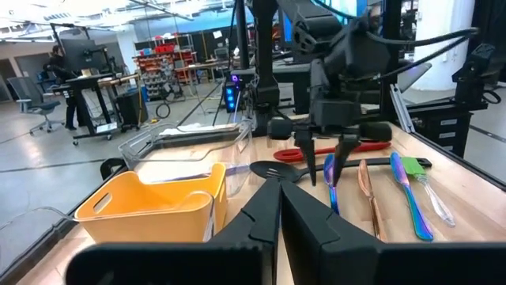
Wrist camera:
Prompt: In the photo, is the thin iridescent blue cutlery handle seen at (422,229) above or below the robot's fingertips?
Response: below

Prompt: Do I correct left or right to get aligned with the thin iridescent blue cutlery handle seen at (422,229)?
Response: right

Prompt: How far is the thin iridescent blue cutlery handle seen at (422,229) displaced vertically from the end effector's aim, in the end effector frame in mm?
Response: 163 millimetres down

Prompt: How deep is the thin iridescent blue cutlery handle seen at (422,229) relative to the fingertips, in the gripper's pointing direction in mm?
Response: 178 millimetres

